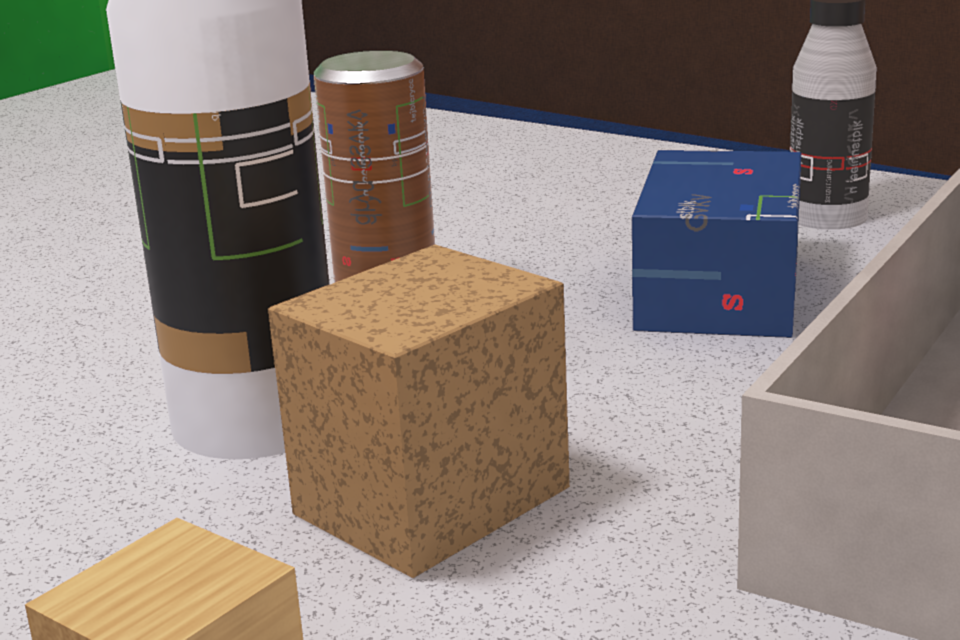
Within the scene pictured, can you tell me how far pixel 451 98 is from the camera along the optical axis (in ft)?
13.067

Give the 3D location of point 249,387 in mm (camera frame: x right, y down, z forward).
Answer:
(-95, 28, 582)

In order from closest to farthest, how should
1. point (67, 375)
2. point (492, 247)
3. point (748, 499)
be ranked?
point (748, 499) → point (67, 375) → point (492, 247)

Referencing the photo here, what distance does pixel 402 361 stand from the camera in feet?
1.551

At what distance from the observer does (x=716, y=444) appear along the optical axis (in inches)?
23.06

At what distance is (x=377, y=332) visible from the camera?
488 mm

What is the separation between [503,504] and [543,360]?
0.186ft

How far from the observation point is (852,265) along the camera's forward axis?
76.5 cm

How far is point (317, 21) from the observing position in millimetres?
4256

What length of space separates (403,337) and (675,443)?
158 mm

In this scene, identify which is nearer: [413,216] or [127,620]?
[127,620]

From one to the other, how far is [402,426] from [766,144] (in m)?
3.028

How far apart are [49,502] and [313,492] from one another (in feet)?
0.384

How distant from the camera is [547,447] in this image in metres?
0.541

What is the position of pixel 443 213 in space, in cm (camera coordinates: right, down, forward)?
(-2.3, -6.7, 88.2)

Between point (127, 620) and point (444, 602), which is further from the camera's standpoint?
point (444, 602)

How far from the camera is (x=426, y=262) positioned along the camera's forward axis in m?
0.550
